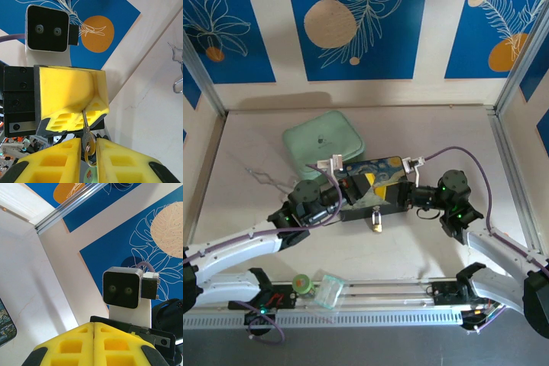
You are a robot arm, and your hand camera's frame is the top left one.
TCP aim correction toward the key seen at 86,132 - Left by 0.2 cm, then up by 0.8 cm.
